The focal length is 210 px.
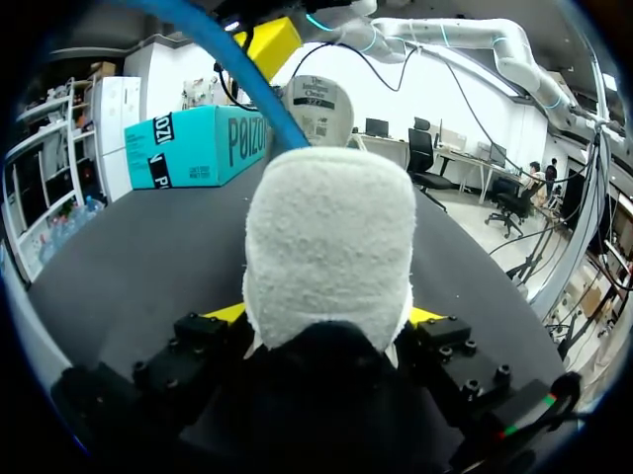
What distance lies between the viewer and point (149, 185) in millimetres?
343

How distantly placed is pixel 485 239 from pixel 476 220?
53.3cm

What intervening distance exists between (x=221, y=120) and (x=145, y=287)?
0.312 metres

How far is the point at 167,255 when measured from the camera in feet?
0.583

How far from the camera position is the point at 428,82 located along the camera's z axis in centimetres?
239.9

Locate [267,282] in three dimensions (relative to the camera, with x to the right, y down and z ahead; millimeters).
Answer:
(-17, 16, 63)

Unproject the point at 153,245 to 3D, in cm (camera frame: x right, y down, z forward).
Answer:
(-19.7, 1.5, 18.8)

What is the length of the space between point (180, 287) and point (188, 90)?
3691 mm

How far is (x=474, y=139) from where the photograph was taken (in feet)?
9.483

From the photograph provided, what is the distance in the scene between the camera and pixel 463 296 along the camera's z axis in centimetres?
15.9

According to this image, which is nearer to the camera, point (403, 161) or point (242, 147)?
point (242, 147)

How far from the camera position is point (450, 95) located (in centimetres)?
248.5

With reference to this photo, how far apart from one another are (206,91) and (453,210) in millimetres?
4028

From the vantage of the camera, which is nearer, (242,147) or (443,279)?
(443,279)

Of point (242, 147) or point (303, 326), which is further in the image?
point (242, 147)

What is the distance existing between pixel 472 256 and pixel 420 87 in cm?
354.5

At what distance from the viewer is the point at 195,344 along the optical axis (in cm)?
5.9

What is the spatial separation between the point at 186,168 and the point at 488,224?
3.157m

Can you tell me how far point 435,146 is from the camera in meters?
2.624

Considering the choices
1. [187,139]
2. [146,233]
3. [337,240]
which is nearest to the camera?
[337,240]

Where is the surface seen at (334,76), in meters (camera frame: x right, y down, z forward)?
(0.203, -2.251, 2.385)

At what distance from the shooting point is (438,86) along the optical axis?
7.943 feet

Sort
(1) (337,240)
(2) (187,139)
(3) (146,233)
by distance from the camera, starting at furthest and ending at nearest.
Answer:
(2) (187,139)
(3) (146,233)
(1) (337,240)
